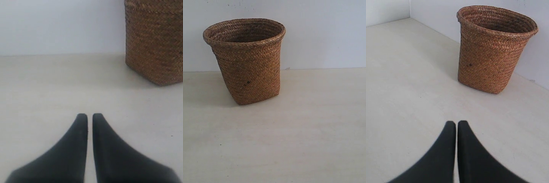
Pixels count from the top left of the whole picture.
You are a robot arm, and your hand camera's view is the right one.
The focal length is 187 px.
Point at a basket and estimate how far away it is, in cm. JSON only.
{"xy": [490, 57], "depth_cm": 56.1}
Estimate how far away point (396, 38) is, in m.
0.917
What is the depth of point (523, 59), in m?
0.729
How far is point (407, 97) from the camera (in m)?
0.612
